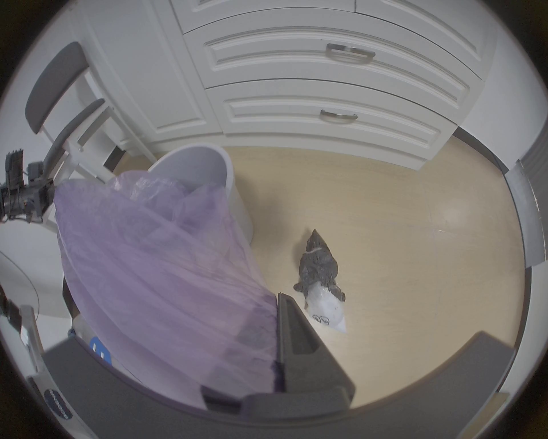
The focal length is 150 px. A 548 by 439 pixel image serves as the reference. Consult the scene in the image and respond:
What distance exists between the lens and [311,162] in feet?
1.648

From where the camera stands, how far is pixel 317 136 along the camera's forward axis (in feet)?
1.494

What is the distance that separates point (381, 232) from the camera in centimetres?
38.4

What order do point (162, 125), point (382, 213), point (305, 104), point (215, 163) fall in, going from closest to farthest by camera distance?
point (215, 163) → point (305, 104) → point (382, 213) → point (162, 125)

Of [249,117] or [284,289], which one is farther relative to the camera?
[249,117]

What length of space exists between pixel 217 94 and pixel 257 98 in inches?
4.89

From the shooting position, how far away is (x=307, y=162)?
504 millimetres

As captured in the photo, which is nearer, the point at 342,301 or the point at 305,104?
the point at 342,301

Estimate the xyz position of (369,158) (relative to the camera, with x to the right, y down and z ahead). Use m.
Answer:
(0.368, -0.235, 0.484)

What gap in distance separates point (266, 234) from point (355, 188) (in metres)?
0.326

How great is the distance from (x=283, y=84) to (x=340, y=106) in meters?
0.168

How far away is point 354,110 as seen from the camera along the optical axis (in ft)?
1.081

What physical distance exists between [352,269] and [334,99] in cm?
46.4

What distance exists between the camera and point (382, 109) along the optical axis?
29.5 centimetres

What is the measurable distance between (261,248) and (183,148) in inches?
12.15

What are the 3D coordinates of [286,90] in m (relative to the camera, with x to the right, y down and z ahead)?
(0.034, -0.350, 0.324)

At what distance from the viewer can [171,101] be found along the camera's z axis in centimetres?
36.7

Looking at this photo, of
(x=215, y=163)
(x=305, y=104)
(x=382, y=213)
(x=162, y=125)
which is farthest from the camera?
(x=162, y=125)

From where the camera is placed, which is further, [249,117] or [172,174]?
[249,117]

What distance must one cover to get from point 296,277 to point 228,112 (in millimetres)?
547

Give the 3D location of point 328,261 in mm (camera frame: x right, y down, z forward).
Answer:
(114, 87, 293)

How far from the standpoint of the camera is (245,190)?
48.8 cm

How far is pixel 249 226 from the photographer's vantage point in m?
0.369
